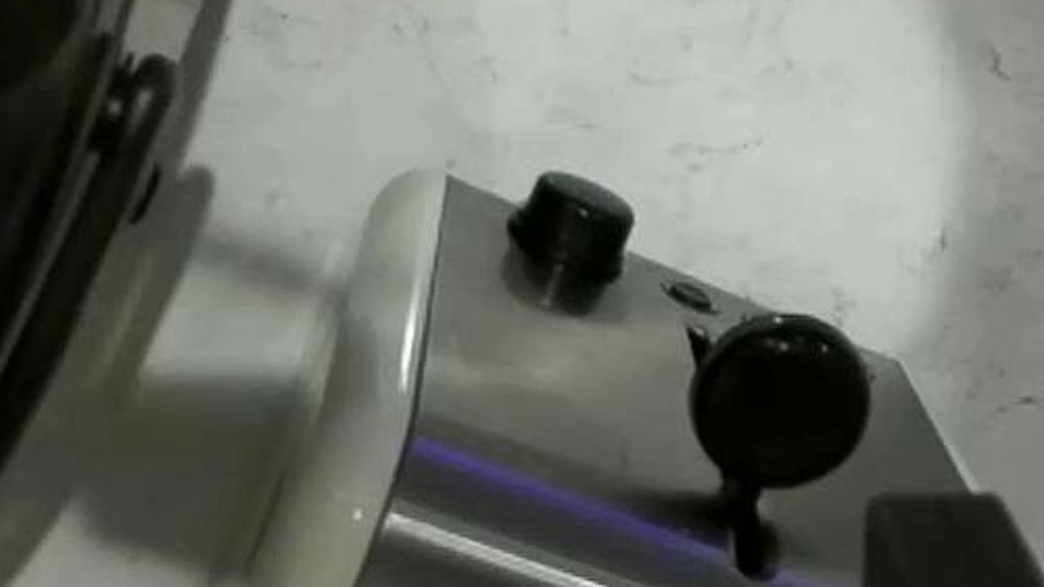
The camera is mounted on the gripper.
| object width the round black knob at (777, 389) (centimeters) | 3.1 |
| the round black knob at (777, 389) depth estimate (centimeters) | 26.8 |
